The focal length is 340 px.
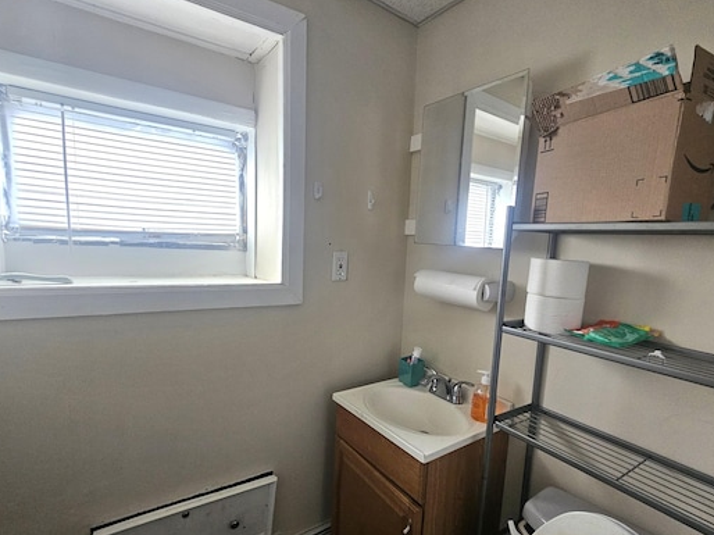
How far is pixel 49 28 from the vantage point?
3.41 ft

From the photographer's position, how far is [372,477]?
3.74 feet

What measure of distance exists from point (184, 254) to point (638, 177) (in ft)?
4.55

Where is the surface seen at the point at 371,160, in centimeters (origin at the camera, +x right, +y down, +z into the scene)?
(6, -44, 148)

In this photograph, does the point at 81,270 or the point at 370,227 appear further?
the point at 370,227

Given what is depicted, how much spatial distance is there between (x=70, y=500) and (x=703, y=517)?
1.62 metres

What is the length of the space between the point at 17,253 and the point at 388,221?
1307 millimetres

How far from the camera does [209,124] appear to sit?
1345 millimetres

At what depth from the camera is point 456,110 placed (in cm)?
138

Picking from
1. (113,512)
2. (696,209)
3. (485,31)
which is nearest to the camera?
(696,209)

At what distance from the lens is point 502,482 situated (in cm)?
119

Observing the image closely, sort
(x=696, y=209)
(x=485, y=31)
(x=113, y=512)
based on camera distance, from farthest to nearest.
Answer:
1. (x=485, y=31)
2. (x=113, y=512)
3. (x=696, y=209)

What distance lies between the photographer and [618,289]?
3.20ft

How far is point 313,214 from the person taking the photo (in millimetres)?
1329

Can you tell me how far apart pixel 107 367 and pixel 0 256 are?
46cm

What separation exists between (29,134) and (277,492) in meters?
1.49

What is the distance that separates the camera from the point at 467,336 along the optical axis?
4.48 feet

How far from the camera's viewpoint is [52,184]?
42.5 inches

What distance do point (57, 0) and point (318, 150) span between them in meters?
0.87

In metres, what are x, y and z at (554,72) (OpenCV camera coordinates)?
(0.62, -0.60, 1.16)

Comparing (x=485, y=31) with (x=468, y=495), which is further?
(x=485, y=31)

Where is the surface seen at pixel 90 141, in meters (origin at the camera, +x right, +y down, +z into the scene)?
(-0.88, -0.41, 1.14)

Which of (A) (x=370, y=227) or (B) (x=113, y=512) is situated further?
(A) (x=370, y=227)
